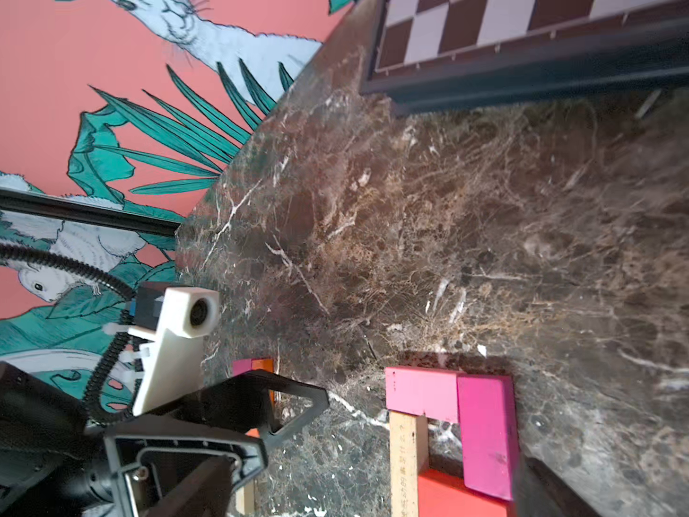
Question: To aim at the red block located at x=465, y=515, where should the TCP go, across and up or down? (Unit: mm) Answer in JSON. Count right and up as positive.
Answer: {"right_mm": 56, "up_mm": -107}

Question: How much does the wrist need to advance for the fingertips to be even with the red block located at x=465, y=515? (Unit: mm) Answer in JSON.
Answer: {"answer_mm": 51}

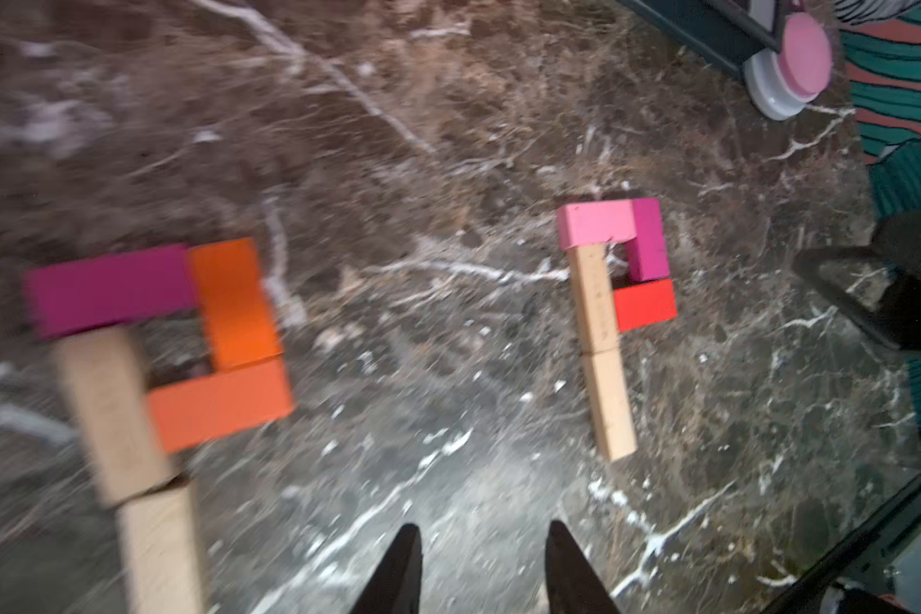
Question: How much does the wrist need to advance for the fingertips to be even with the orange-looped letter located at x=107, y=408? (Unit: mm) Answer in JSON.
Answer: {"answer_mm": 79}

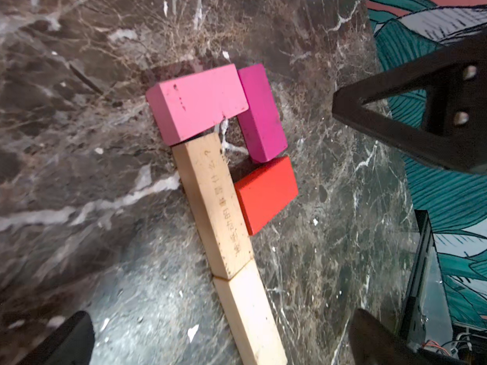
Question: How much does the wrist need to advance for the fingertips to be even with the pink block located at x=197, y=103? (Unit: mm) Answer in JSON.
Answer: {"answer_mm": 81}

